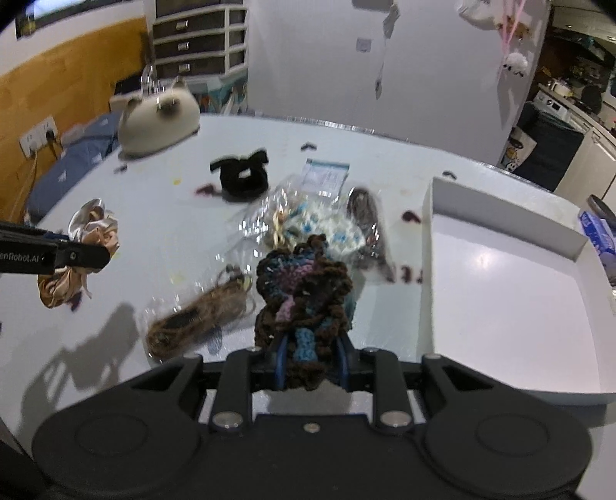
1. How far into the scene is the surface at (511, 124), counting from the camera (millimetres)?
Approximately 861 mm
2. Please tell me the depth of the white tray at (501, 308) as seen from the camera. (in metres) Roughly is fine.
Approximately 0.28 m
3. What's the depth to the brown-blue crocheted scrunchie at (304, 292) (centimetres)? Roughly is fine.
Approximately 13 cm
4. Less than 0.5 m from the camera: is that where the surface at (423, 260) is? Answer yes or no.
Yes
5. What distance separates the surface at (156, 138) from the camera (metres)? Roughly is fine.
Approximately 0.43 m
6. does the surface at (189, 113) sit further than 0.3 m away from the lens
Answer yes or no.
Yes
